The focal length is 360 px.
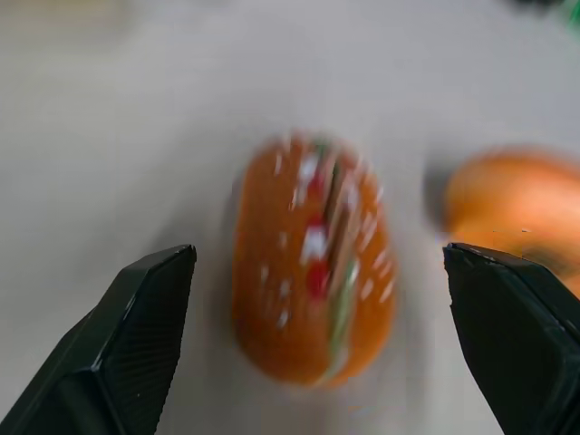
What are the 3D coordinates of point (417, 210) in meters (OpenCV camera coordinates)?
(0.054, -0.003, 0.149)

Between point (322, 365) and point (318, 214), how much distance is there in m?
0.044

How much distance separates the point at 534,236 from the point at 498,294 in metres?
0.080

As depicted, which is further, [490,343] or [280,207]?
[280,207]

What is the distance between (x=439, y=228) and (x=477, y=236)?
14 mm

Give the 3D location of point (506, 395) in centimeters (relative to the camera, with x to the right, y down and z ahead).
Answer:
(4.3, 3.5, 6.9)

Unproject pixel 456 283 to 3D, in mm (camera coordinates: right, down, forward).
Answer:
(43, 16, 90)

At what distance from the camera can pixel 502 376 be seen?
0.232 ft

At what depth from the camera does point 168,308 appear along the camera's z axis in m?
0.078

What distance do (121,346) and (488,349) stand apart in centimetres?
7.4

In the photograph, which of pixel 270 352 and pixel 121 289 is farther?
pixel 270 352

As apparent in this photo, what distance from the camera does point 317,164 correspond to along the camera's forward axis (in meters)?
0.124

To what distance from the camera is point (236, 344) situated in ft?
0.327

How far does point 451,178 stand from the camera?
0.160 metres

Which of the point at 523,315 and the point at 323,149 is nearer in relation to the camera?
the point at 523,315

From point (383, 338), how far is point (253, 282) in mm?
43

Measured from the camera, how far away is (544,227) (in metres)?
0.131

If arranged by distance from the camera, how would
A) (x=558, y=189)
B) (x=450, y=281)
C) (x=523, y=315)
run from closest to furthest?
(x=523, y=315) → (x=450, y=281) → (x=558, y=189)

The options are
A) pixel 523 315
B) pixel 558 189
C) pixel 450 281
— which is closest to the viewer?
pixel 523 315

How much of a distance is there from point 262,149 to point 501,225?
0.099 metres

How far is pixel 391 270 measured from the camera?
0.116m

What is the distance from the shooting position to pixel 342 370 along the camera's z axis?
9.8cm

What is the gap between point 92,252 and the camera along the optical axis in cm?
10.8
